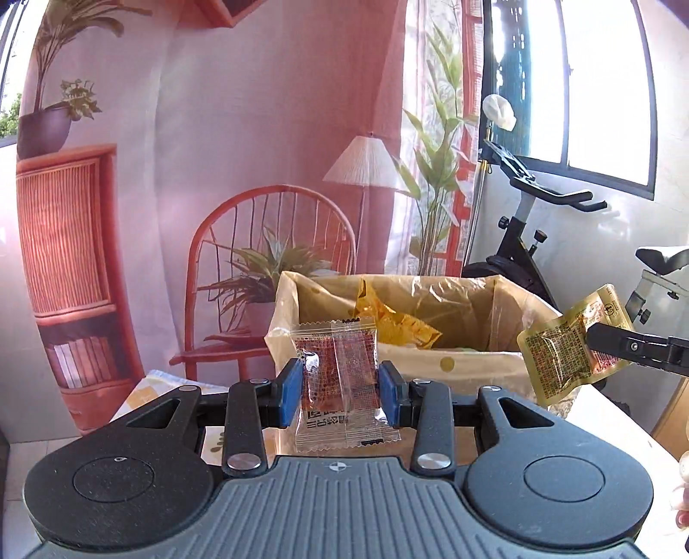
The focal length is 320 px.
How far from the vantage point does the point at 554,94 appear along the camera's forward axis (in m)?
1.15

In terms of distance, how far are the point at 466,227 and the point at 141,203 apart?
0.98 metres

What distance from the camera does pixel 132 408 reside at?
0.40m

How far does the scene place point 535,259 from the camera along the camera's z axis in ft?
4.34

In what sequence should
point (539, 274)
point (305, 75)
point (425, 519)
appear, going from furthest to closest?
point (539, 274) → point (305, 75) → point (425, 519)

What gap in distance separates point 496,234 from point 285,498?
1.66m

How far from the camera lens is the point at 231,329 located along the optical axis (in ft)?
2.19

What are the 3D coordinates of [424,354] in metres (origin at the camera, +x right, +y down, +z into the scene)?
(0.058, 0.043, 0.209)

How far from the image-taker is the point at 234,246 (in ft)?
1.99

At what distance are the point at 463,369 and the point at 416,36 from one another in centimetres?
88.9

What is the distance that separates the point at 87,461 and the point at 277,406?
6.3cm

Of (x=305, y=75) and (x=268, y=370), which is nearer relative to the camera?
(x=305, y=75)

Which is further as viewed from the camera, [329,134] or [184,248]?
[329,134]

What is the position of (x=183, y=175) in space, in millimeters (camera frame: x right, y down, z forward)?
(-275, -205, 500)

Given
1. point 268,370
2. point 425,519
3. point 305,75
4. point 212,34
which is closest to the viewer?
point 425,519

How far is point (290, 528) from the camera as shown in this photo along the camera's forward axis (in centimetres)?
4.2

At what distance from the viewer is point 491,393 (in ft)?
0.29

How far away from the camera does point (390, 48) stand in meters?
0.63

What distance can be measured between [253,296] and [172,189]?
0.28 metres

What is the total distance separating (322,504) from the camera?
1.92 inches

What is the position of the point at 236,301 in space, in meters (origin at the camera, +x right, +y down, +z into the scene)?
(-0.213, 0.022, 0.651)

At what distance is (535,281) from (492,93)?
1100mm

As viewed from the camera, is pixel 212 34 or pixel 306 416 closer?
pixel 306 416
